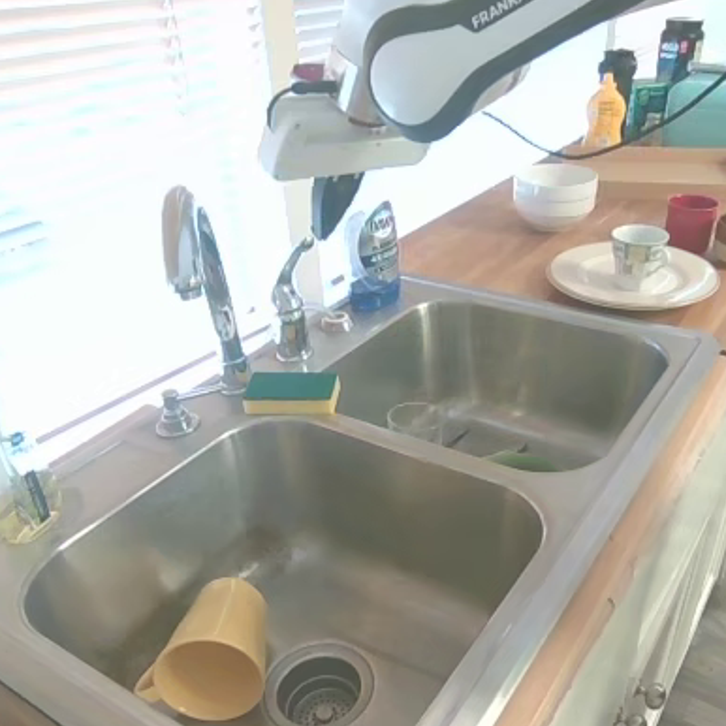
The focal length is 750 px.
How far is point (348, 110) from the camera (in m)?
0.704
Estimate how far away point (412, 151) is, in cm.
81.5
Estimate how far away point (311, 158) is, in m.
0.737
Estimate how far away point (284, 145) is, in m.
0.704
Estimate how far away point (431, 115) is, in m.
0.580
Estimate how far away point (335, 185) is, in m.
0.797
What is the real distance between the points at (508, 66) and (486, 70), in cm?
1.7
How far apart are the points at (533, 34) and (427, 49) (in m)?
0.079
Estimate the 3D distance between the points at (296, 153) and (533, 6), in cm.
28.6
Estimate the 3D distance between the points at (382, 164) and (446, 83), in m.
0.251
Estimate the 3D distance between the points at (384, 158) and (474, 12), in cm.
27.9
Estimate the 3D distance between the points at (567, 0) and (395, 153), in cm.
32.1
